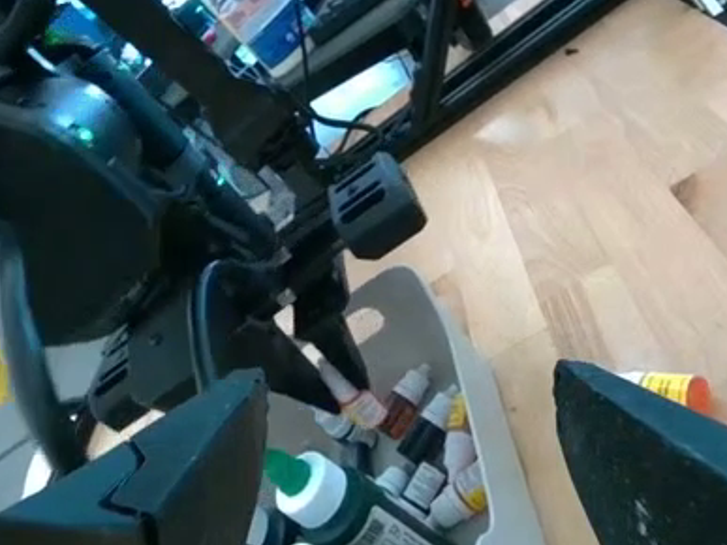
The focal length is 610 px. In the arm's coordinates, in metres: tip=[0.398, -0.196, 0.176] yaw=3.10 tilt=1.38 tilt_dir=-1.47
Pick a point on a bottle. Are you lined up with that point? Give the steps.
Bottle: pixel (402, 404)
Going straight down, the gripper lands: below the picture
Offset right in the picture ≈ -0.093 m
Offset up in the picture ≈ 0.172 m
Picture right, in the arm's axes = (cos(yaw), sin(yaw)) = (cos(3.10), sin(3.10)) = (-0.999, 0.042)
Picture up, in the arm's axes = (-sin(yaw), cos(yaw)) = (-0.042, -0.999)
Move = offset right * picture right + offset up * picture up = -0.093 * (-0.999, 0.042) + 0.172 * (-0.042, -0.999) = (0.086, -0.176) m
Target = tip + move = (0.398, -0.196) + (0.086, -0.176) = (0.484, -0.372) m
Distance to move = sqrt(0.086^2 + (-0.176)^2) = 0.196 m
Lined up (within 0.02 m)? 0.196 >= 0.02, so no
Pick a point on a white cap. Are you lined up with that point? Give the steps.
White cap: pixel (310, 508)
Going straight down, the gripper lands: below the picture
Offset right in the picture ≈ -0.099 m
Offset up in the picture ≈ 0.066 m
Picture right, in the arm's axes = (cos(yaw), sin(yaw)) = (cos(3.10), sin(3.10)) = (-0.999, 0.042)
Picture up, in the arm's axes = (-sin(yaw), cos(yaw)) = (-0.042, -0.999)
Move = offset right * picture right + offset up * picture up = -0.099 * (-0.999, 0.042) + 0.066 * (-0.042, -0.999) = (0.096, -0.070) m
Target = tip + move = (0.398, -0.196) + (0.096, -0.070) = (0.494, -0.266) m
Distance to move = sqrt(0.096^2 + (-0.070)^2) = 0.119 m
Lined up (within 0.02 m)? 0.119 >= 0.02, so no
